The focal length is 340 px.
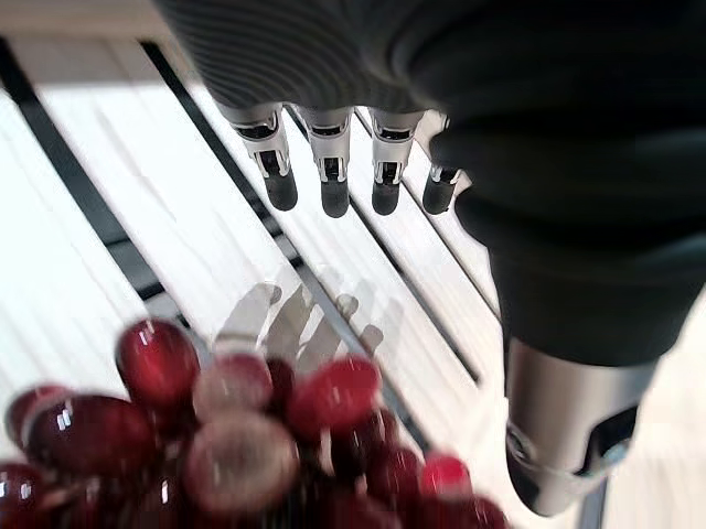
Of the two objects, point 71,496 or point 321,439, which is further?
point 321,439

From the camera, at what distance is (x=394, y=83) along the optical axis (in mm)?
64

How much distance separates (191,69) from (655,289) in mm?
227

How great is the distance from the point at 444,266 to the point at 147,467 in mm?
218

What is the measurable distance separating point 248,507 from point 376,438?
0.040 meters

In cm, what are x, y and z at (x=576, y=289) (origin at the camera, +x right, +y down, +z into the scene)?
(3.2, 0.1, 5.2)

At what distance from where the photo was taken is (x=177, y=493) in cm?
6.5

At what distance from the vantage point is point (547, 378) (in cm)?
6.4

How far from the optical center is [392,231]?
0.781ft

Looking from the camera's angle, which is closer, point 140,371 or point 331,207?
point 140,371

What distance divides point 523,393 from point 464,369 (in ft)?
0.536

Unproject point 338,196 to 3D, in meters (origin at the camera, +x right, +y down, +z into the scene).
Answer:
(-0.011, -0.043, 0.168)

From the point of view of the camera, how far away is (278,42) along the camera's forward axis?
0.210 ft

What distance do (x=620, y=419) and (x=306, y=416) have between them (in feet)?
0.219

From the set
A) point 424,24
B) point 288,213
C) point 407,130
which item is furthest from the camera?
point 288,213

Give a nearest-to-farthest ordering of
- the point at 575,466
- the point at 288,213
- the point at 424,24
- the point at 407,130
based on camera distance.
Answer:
the point at 424,24, the point at 575,466, the point at 407,130, the point at 288,213

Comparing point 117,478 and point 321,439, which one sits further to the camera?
point 321,439

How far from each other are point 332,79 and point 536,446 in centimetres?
8.9

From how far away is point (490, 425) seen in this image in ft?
0.693

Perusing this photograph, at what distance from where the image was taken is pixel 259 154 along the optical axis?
133 mm

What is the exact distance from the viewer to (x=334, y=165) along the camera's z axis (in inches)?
6.05

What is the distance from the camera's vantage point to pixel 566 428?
6.8 cm

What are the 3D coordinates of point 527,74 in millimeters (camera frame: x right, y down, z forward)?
(21, -26, 43)
